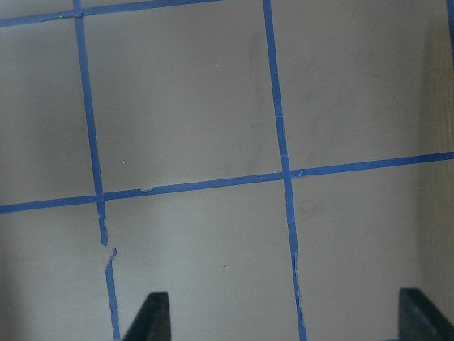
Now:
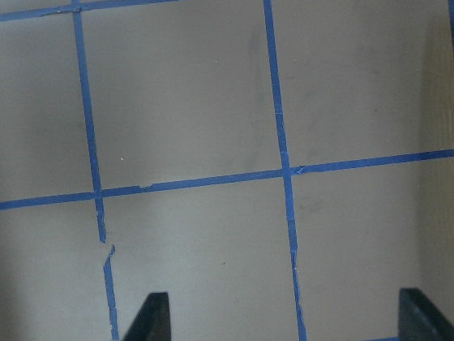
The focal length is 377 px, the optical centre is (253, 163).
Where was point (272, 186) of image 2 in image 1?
[273, 189]
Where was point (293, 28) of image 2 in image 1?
[293, 32]
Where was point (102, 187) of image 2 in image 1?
[104, 191]
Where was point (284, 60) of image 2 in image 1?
[284, 64]
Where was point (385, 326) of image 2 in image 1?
[386, 328]
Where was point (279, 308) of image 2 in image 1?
[280, 311]
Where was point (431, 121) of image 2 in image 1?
[431, 124]
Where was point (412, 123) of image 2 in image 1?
[411, 126]
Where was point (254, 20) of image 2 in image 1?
[254, 25]
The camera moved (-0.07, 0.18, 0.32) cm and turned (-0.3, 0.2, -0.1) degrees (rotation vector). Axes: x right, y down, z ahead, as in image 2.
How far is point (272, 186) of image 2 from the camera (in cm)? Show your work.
Match in image 1: (273, 189)
Lens distortion: small
With the camera's turn undone = (273, 189) rotated by (0.3, -0.2, 0.1) degrees = (272, 187)
Disparity in y = 187 - 186 = 1 px, too small to triangulate
Estimated depth: about 48.5 cm
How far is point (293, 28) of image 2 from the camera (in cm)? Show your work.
Match in image 1: (293, 32)
Lens distortion: small
With the camera's turn undone = (293, 32) rotated by (0.3, -0.2, 0.1) degrees = (292, 30)
Disparity in y = 30 - 28 = 2 px, too small to triangulate
Estimated depth: about 47.5 cm
